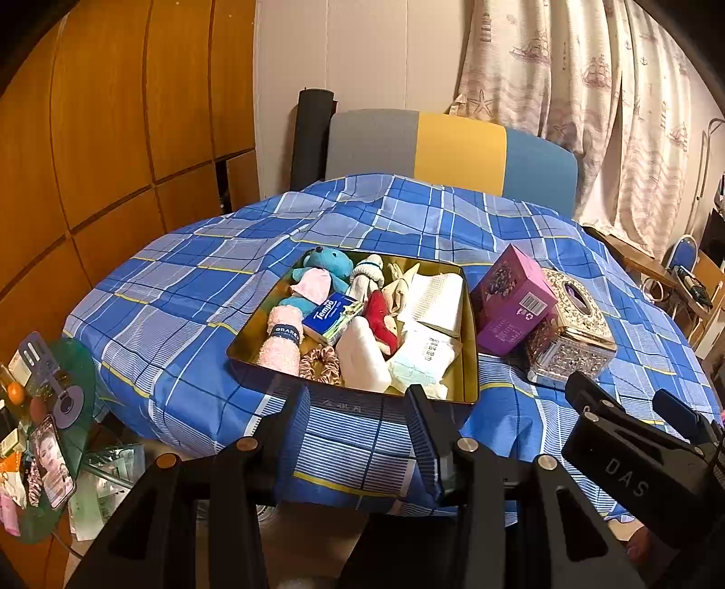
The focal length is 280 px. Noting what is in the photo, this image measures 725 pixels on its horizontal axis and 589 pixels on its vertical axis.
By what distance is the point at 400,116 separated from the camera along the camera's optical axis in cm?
93.0

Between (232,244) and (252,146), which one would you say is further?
(252,146)

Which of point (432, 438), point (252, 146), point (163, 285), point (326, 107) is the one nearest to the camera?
point (432, 438)

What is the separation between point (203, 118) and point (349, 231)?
90.1 centimetres

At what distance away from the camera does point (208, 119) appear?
85.8 centimetres

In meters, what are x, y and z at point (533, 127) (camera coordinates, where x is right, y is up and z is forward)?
(0.835, 0.889, 0.882)

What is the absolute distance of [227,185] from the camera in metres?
1.121

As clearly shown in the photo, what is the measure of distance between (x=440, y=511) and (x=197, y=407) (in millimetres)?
298

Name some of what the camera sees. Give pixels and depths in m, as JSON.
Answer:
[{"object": "pink scrunchie", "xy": [320, 365], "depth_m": 0.343}, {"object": "blue Tempo tissue pack", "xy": [333, 317], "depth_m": 0.361}, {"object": "red plush toy", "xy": [385, 320], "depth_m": 0.346}, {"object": "blue teddy bear", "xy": [329, 267], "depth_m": 0.432}, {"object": "white roll", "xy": [363, 356], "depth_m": 0.290}, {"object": "shallow gold tin tray", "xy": [469, 363], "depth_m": 0.303}]

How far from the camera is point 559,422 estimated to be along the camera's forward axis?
0.263m

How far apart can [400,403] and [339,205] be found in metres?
0.668

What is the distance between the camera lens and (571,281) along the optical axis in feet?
1.107

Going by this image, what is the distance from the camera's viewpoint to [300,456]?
253 mm

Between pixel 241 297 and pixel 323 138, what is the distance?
1.006m

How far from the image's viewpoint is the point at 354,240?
62.2 centimetres

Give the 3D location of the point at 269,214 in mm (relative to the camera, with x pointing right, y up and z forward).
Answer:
(-265, 313, 792)

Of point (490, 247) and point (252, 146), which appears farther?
point (252, 146)

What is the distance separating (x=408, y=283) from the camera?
0.408m
